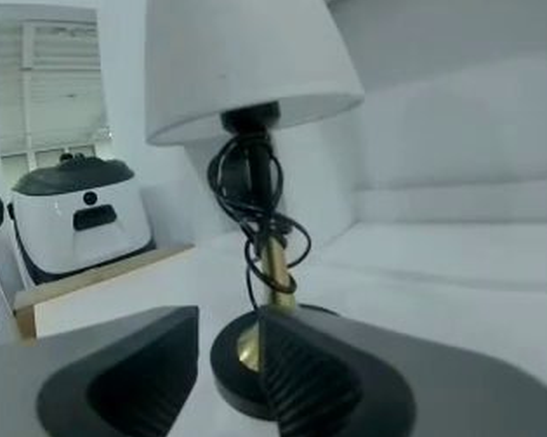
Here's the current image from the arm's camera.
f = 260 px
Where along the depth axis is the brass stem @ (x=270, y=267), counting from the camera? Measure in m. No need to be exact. 0.19 m
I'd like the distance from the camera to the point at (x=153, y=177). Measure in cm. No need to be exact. 124 cm
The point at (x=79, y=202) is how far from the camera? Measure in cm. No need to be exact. 76 cm
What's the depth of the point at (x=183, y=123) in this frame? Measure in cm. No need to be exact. 12 cm
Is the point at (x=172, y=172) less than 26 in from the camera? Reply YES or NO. NO
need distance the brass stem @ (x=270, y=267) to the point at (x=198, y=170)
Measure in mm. 438 mm
